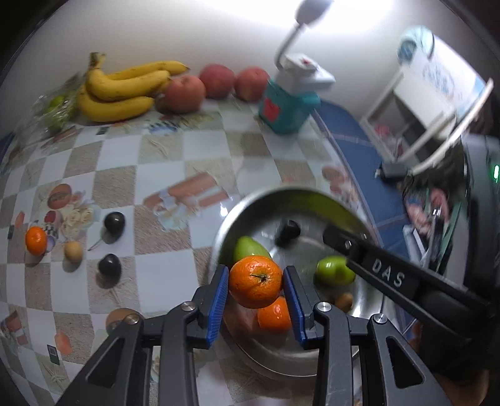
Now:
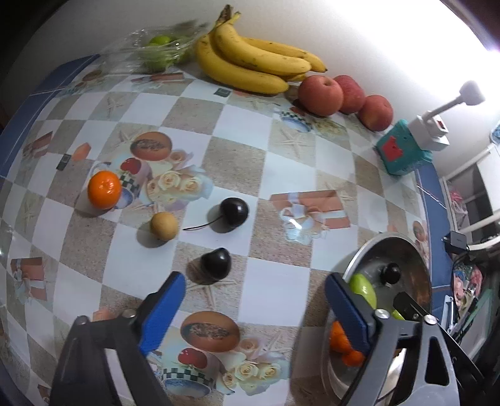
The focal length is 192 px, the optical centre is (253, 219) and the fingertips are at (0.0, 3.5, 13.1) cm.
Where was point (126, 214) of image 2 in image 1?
[54, 254]
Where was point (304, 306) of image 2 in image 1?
[197, 285]
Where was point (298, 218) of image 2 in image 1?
[170, 208]
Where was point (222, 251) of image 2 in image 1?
[109, 256]
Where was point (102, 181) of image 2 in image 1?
[32, 234]
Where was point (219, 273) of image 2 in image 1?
[115, 275]
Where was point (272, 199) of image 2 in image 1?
[145, 202]
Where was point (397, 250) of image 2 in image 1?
[293, 202]
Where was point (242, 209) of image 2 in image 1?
[119, 219]
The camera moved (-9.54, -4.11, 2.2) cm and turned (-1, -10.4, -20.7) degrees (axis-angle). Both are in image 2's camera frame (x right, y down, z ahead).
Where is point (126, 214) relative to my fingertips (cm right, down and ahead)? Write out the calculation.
Match in image 1: (54, 254)
Lens distortion: too large to triangulate
Depth: about 15.8 cm
Right of the camera: about -12.4 cm
Down from the camera: about -0.5 cm
From the fingertips = (right, down, depth) - fingertips = (-12.4, -0.5, 15.8) - (0.0, 3.5, 13.1) = (-12.4, -4.0, 2.7) cm
Would the fingertips close on that exact spot? no
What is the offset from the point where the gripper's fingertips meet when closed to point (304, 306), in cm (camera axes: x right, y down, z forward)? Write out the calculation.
Match in image 1: (197, 285)
Lens distortion: too large to triangulate
Depth: about 17.5 cm
Right of the camera: about 5.2 cm
Down from the camera: about 8.8 cm
From the fingertips = (right, down, depth) - fingertips = (5.2, 8.8, 17.5) - (0.0, 3.5, 13.1) = (5.2, 5.3, 4.4) cm
Would the fingertips close on that exact spot? no
